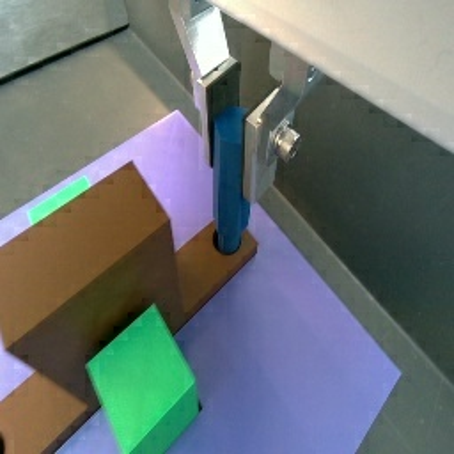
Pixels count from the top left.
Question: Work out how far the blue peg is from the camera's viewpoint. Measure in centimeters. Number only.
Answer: 14.0

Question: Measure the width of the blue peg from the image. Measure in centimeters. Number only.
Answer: 1.6

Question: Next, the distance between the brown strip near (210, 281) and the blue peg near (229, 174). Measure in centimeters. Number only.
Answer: 5.7

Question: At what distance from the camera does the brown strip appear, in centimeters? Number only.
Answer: 17.2

